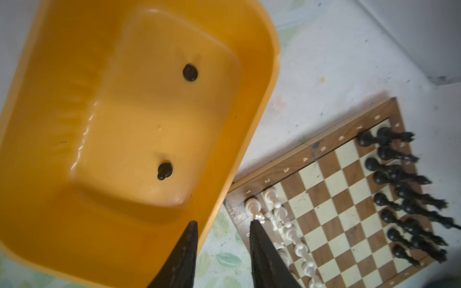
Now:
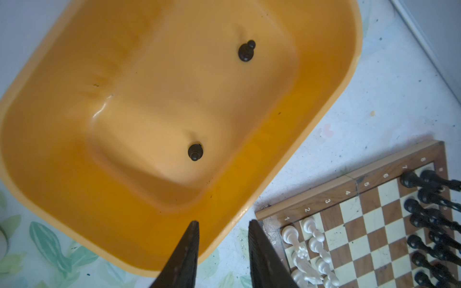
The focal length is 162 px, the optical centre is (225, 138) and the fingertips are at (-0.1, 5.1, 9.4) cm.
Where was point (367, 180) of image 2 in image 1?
[323, 145]
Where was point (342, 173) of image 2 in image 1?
[301, 142]
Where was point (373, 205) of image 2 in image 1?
[334, 169]
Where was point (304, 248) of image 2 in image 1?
[269, 218]
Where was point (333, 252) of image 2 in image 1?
[300, 219]
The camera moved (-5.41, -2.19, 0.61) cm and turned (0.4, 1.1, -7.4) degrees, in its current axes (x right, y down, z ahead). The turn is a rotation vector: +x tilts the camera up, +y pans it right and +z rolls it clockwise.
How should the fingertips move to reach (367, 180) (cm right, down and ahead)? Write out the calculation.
In image 1: (323, 145)
Lens distortion: small
Corrected for the turn = (323, 145) rotated by (-0.4, -1.1, 7.4) degrees = (317, 158)
Parallax in x = 317 - 367 = -50 px
Pixels from centre = 317 - 225 = 92 px
Depth = (focal length × move right - pixels from centre × move ahead) / parallax = (162 × (-5.41) - 92 × 0.61) / (-50) = (-876.42 - 56.12) / (-50) = -932.54 / (-50) = 18.7 cm
Right of the camera ≈ 16.6 cm
Down from the camera ≈ 4.5 cm
Offset = (right, down, depth) - fingertips = (16.6, 4.5, 18.7) - (-0.1, 5.1, 9.4) = (16.7, -0.6, 9.3) cm
Would closing now pinch that exact spot? no
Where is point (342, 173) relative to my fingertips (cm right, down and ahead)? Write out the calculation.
In image 1: (301, 142)
Lens distortion: small
Corrected for the turn = (301, 142) rotated by (-0.4, -1.1, 7.4) degrees = (296, 153)
Parallax in x = 296 - 342 = -46 px
Pixels from centre = 296 - 225 = 71 px
Depth = (focal length × move right - pixels from centre × move ahead) / parallax = (162 × (-5.41) - 71 × 0.61) / (-46) = (-876.42 - 43.31) / (-46) = -919.73 / (-46) = 20.0 cm
Right of the camera ≈ 14.5 cm
Down from the camera ≈ 4.1 cm
Offset = (right, down, depth) - fingertips = (14.5, 4.1, 20.0) - (-0.1, 5.1, 9.4) = (14.6, -1.0, 10.6) cm
Would closing now pinch that exact spot? no
